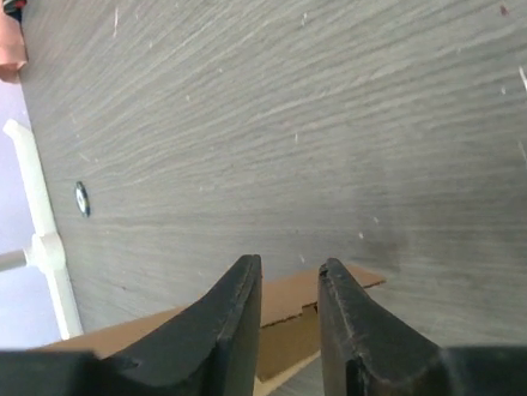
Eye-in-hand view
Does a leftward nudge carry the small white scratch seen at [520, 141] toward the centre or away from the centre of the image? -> toward the centre
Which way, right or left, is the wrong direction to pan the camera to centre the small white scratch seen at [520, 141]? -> left
